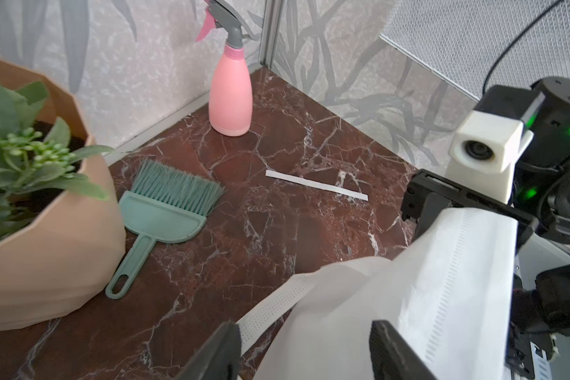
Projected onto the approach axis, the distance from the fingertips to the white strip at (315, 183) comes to 38.5 cm.
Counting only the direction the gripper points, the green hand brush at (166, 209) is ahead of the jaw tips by 24.6 cm.
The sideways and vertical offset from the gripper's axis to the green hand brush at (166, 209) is 21.2 cm left and 7.7 cm down.
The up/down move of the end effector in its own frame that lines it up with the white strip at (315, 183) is 9.5 cm down.
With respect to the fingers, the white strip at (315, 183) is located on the right.
